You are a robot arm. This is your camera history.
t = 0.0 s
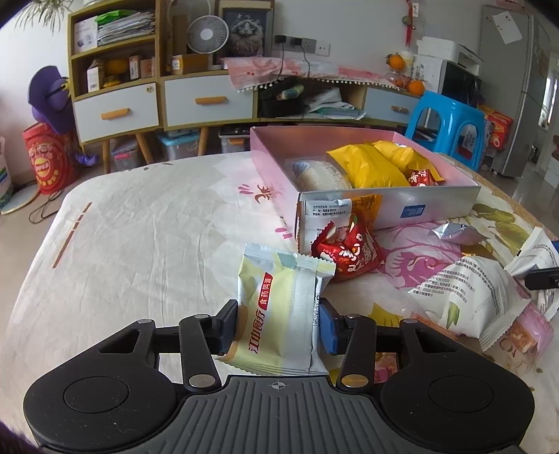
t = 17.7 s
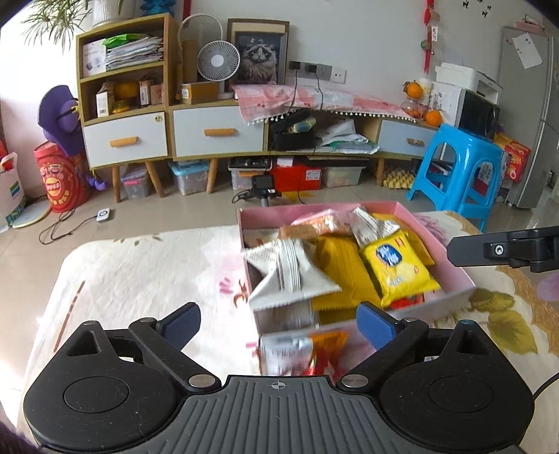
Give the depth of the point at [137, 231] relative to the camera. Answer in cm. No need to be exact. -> 88 cm
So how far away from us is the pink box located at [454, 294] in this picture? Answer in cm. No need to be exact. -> 23 cm
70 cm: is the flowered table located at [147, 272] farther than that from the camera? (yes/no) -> no
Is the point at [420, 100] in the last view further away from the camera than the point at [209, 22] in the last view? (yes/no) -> yes
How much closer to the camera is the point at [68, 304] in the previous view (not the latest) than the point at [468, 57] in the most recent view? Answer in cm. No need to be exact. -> 94 cm
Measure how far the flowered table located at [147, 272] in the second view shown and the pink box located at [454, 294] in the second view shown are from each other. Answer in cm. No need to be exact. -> 36 cm
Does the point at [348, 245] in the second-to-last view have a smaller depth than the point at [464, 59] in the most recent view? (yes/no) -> yes
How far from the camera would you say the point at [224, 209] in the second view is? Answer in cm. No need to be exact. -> 103 cm
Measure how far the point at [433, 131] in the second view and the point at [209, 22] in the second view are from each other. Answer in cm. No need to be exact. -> 124 cm
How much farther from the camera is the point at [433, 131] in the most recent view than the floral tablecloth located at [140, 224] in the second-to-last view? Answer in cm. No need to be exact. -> 91 cm
